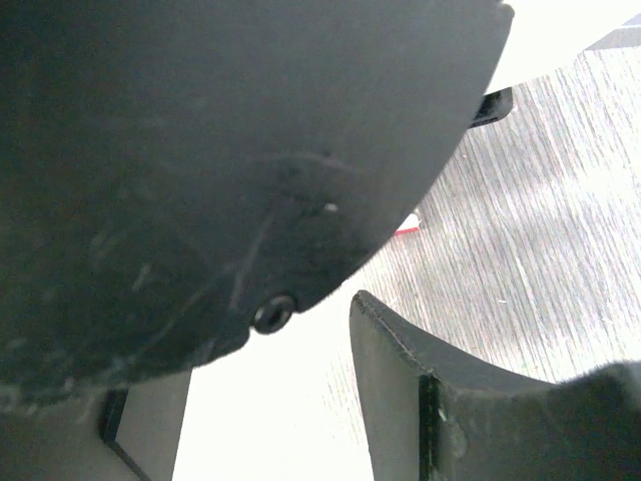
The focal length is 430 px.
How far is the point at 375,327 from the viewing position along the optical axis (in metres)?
0.110

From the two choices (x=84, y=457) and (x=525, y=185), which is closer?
(x=84, y=457)

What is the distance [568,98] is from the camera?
9.32 inches

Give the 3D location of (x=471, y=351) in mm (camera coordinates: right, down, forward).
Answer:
(79, 59, 237)

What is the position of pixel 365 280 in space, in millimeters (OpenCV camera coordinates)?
(25, 23, 250)

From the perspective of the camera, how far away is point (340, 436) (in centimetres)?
24.6

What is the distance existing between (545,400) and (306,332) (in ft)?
0.704

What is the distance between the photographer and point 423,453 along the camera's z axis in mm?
76

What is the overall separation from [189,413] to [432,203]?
0.194m

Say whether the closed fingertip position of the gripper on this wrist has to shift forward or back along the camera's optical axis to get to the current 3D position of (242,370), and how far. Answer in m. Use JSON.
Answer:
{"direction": "forward", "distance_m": 0.112}

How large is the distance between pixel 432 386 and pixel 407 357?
16mm

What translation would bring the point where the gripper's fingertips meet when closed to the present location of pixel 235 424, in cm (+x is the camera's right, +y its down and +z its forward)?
(-3.5, 9.2, 11.0)

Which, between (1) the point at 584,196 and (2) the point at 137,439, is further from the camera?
(1) the point at 584,196

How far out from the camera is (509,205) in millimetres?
238

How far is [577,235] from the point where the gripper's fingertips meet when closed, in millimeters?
170

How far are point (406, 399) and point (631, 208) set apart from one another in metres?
0.203

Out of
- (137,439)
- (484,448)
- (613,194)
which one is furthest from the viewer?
(613,194)

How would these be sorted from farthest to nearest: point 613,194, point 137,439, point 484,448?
point 613,194 > point 137,439 > point 484,448

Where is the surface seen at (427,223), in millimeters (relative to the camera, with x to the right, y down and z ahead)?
(58, -9, 246)

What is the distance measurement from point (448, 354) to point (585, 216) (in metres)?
0.181

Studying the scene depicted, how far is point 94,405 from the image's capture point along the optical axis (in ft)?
0.210

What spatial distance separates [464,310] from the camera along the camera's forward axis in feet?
0.783

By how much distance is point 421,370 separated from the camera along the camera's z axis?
80 mm

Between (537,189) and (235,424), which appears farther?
(235,424)

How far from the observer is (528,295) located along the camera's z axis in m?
0.233

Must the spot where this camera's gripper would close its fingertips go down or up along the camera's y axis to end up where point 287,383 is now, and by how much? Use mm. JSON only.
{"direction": "down", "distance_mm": 64}

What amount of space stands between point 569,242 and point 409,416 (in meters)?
0.187
